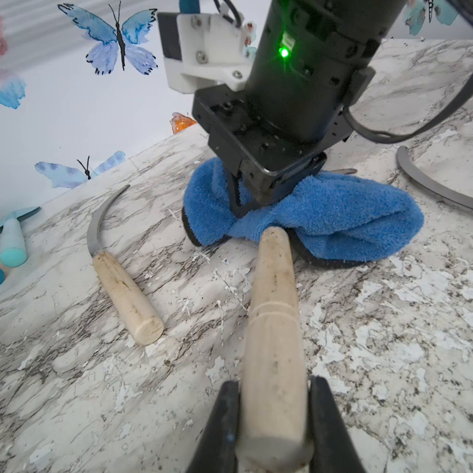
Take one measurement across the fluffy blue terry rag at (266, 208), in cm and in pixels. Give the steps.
Actual span ≈ 18.4 cm
Endpoints: (183, 198), (420, 228)
Apparent span = √((420 − 183)² + (228 − 198)²) = 239 px
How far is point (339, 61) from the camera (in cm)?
11.8
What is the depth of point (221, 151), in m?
0.151
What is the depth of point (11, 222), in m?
0.382
